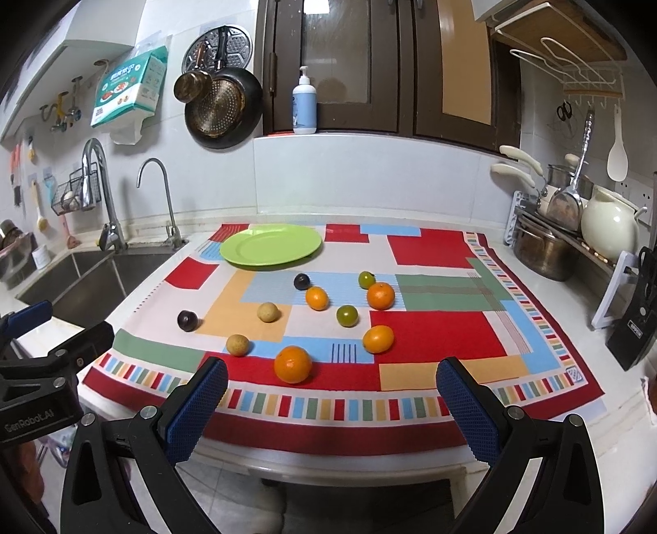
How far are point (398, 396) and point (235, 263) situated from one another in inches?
15.31

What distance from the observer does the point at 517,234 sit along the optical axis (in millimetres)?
534

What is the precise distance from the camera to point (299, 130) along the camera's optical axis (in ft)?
1.75

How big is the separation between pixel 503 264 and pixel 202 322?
62.6cm

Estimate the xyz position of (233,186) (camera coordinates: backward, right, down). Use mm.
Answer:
(-602, -262, -256)

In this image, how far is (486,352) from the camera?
27.7 cm

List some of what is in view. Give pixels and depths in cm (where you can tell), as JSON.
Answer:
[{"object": "white jug", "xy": [610, 230]}, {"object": "green plate", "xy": [271, 245], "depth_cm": 54.3}, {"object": "patchwork cloth", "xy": [435, 329], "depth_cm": 32.1}, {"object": "knife block", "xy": [637, 325]}]

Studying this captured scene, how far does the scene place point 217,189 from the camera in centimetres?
60.7

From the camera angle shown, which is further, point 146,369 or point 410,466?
point 146,369

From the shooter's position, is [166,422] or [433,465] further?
[433,465]

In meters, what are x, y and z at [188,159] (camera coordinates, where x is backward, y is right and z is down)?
(-0.556, -0.399, -0.341)

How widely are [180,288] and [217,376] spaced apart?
0.38 m

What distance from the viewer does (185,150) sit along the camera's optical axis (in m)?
0.54

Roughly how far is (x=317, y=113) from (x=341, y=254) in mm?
389

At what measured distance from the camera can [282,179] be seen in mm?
590

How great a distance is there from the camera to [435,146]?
51.9cm

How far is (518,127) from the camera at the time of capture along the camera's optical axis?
0.50 metres

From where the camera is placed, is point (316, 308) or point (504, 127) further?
point (504, 127)
